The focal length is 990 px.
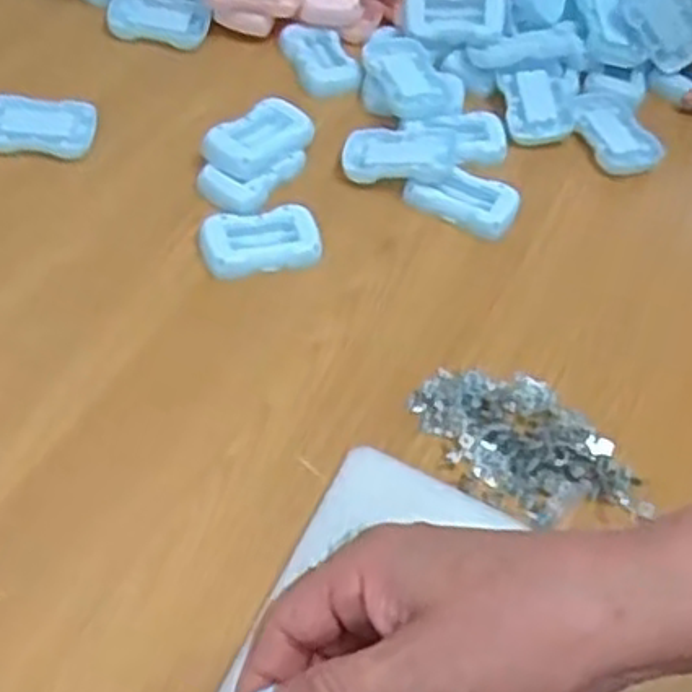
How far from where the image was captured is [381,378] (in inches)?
27.55

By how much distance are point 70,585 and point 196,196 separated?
331 millimetres

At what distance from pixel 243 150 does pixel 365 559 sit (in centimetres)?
50.0

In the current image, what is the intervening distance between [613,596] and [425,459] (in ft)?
1.163

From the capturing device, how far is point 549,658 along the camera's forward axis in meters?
0.305

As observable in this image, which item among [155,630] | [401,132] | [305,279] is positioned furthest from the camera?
[401,132]

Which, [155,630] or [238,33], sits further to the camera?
[238,33]

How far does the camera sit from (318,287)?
731 millimetres

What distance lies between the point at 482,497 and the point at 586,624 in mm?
341

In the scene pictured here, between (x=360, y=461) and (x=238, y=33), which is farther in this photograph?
(x=238, y=33)

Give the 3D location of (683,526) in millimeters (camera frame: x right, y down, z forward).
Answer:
(106, 57, 318)

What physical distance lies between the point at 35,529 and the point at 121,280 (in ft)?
0.660

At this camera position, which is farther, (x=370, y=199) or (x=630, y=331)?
(x=630, y=331)

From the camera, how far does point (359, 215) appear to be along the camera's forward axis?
793 mm

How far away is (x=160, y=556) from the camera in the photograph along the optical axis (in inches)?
23.22

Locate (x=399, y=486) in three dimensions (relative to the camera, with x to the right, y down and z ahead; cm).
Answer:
(3.4, 8.9, 63.2)

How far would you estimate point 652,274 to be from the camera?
90.6 cm

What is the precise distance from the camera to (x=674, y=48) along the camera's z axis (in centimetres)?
90.7

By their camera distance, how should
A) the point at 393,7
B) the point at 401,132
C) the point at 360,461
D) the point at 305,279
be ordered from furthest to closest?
1. the point at 393,7
2. the point at 401,132
3. the point at 305,279
4. the point at 360,461

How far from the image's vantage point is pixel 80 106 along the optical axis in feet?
2.628

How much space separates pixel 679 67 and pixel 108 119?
1.687ft

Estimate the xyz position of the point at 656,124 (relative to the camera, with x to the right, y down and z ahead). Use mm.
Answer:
(282, -201, 913)

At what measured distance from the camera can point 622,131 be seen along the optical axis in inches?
34.77
